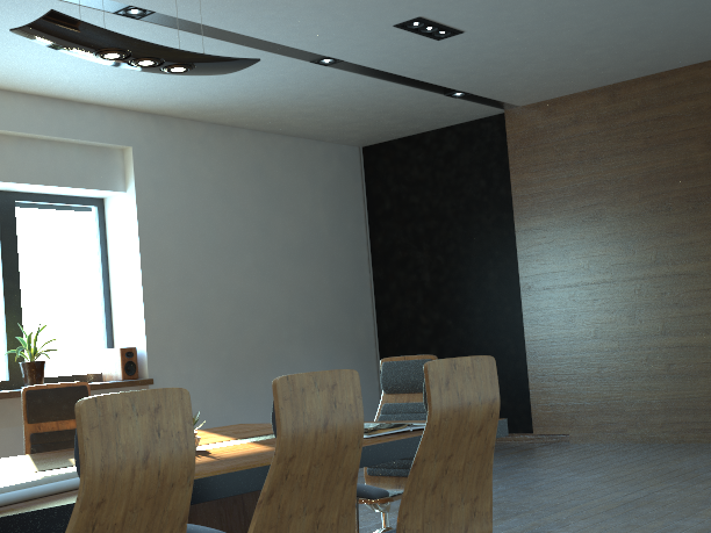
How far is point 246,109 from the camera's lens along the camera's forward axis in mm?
10548

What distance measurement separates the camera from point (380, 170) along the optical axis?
12855 mm

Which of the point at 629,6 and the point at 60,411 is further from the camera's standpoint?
the point at 629,6

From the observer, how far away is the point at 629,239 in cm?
1076

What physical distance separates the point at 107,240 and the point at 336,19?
373 centimetres

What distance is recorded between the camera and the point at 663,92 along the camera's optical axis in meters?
10.6

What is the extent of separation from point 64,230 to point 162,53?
5.87 m

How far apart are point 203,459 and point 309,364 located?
7.83m

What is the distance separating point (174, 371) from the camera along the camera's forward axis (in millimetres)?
10202

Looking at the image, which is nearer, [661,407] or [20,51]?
[20,51]

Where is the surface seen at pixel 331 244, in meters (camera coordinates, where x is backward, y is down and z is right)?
(-12.39, -0.26, -0.29)

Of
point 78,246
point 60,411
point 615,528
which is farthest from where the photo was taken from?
point 78,246

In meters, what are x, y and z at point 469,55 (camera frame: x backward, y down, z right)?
(-9.31, -1.88, 1.01)

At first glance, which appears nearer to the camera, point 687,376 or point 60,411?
point 60,411

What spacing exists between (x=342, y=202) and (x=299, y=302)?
5.04 ft

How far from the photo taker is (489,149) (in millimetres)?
11907

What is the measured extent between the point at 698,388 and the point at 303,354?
4226 mm

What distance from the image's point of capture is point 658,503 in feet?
22.8

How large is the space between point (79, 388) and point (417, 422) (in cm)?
196

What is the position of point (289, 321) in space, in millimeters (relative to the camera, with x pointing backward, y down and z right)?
(-11640, 620, -747)

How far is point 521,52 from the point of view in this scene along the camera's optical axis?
9.39 metres

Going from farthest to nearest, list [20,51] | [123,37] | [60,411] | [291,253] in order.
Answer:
[291,253] > [20,51] > [60,411] > [123,37]

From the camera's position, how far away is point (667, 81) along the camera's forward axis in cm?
1055
